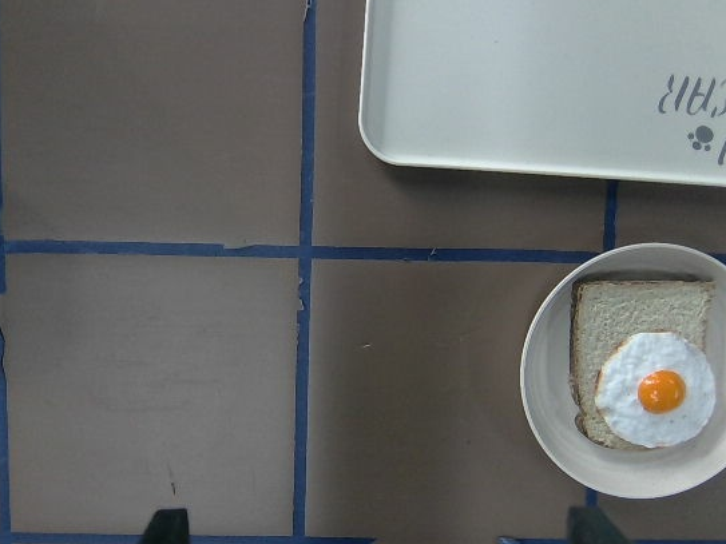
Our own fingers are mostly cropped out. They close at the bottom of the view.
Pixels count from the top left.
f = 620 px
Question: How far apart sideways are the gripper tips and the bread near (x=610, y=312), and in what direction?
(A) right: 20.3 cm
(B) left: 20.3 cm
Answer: (A)

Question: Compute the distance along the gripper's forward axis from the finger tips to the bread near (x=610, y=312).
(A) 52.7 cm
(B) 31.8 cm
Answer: (B)

